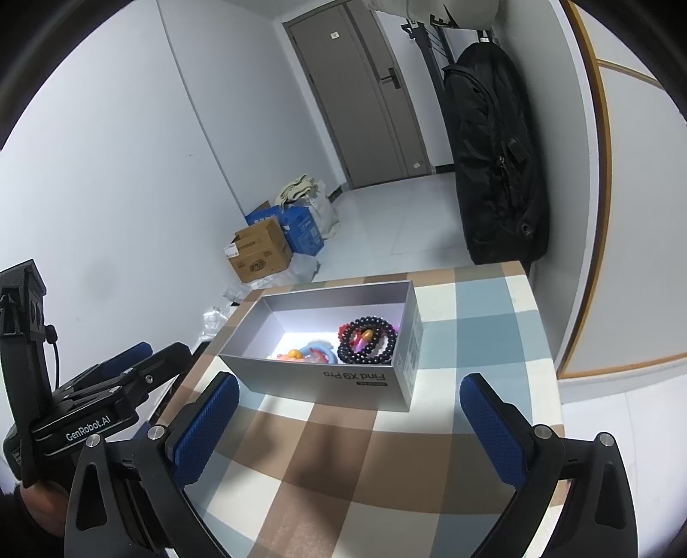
- What's the camera's distance to the spot at (530, 162)?
1: 30.7 centimeters
2: 52.9 centimeters
- 1
- How far away from the viewer does the spot at (216, 113) sit?
1: 108.5 centimeters
2: 55.6 centimeters
- 1
- What's the z-distance of the spot at (215, 138) from the camera?
1: 182.2 centimeters
2: 485.8 centimeters
3: 297.5 centimeters
4: 111.6 centimeters
- 4
